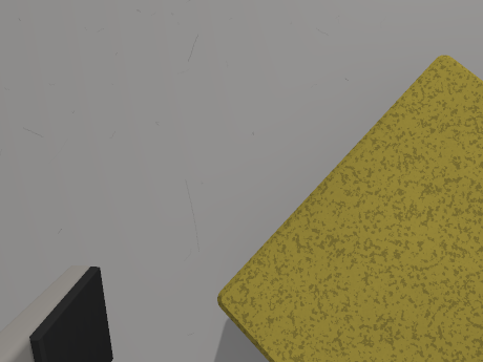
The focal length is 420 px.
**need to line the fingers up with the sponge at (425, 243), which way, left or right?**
right

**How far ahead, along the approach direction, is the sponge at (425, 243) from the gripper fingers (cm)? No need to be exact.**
4

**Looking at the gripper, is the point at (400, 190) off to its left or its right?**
right

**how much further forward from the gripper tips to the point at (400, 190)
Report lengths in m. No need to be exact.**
0.05

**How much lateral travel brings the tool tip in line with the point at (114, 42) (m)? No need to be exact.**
left 0.10

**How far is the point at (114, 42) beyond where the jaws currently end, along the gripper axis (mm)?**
111

